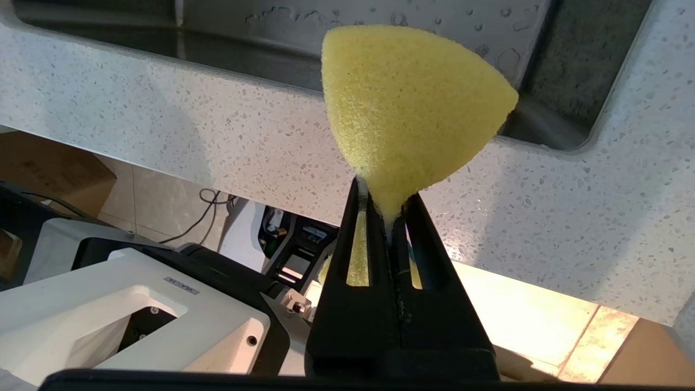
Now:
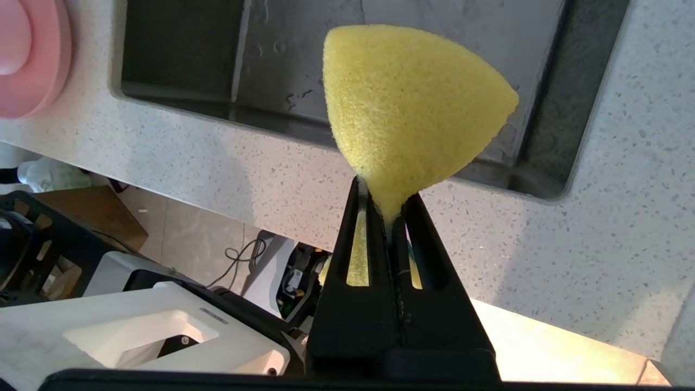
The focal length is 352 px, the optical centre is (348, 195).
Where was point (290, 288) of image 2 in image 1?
[271, 227]
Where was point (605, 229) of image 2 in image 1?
[633, 187]
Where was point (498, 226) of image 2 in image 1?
[505, 185]
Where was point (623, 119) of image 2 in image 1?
[678, 46]
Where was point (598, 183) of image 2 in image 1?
[632, 132]
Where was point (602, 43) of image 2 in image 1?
out of view
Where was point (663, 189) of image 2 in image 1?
out of view
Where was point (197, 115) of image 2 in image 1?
[123, 50]
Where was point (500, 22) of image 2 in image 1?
out of view
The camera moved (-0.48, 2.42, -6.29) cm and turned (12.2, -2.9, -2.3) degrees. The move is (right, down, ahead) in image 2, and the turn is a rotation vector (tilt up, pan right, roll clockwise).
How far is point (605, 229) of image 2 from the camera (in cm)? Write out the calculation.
Same point in image 1: (633, 187)
Lens distortion: small
Corrected for the turn = (633, 187) rotated by (-12.2, 2.9, 2.3) degrees = (669, 277)
Shift in x = 669 - 605 = 64 px
Pixels from centre = 669 - 348 = 321 px
Depth = (focal length * move right - pixels from centre * move ahead) / shift = (352 * (-0.48) - 321 * (-6.29)) / 64 = (-168.96 - (-2019.09)) / 64 = 1850.13 / 64 = 28.9 cm
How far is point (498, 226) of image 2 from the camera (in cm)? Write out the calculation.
Same point in image 1: (505, 185)
Lens distortion: small
Corrected for the turn = (505, 185) rotated by (-12.2, 2.9, 2.3) degrees = (529, 268)
Shift in y = 268 - 226 = 42 px
Pixels from centre = 268 - 195 = 73 px
Depth = (focal length * move down - pixels from centre * move ahead) / shift = (352 * 2.42 - 73 * (-6.29)) / 42 = (851.84 - (-459.17)) / 42 = 1311.01 / 42 = 31.2 cm
